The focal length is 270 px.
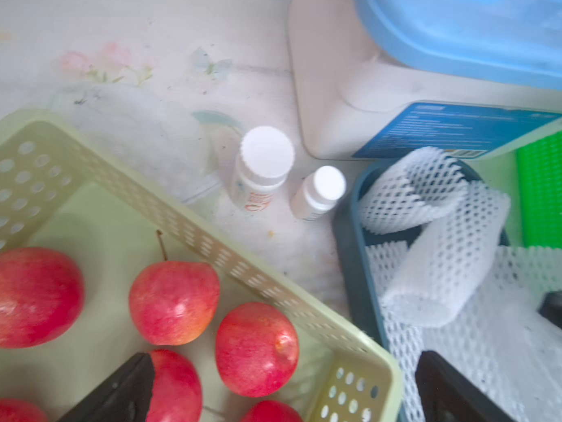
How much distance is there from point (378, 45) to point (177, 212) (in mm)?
150

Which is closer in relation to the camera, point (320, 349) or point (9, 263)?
point (9, 263)

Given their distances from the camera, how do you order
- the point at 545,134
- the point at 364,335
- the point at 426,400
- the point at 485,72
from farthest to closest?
the point at 545,134 > the point at 364,335 > the point at 485,72 > the point at 426,400

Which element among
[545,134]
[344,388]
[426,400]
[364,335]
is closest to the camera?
[426,400]

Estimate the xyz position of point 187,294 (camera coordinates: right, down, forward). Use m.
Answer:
(-0.063, 0.054, 0.188)

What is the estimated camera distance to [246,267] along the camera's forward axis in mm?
192

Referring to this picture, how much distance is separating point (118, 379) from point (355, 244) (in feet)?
0.607

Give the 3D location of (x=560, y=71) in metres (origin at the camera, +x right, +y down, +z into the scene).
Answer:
(0.170, -0.079, 0.162)

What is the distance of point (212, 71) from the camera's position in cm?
31.2

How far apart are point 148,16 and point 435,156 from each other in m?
0.333

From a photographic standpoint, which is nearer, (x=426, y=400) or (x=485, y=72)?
(x=426, y=400)

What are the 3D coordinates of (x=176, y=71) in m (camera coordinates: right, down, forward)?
(-0.113, -0.141, 0.302)

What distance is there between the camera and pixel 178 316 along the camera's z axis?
18.4 centimetres

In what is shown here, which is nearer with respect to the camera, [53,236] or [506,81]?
[506,81]

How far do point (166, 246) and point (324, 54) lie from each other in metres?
0.206

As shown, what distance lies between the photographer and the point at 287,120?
315 millimetres

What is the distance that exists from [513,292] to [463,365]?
0.066 meters

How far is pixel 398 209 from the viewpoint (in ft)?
0.736

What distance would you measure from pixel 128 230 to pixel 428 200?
25.6 centimetres

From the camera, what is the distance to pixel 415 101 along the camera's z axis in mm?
205

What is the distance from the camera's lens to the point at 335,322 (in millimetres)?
182

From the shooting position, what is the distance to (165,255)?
0.788ft

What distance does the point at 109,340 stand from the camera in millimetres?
217
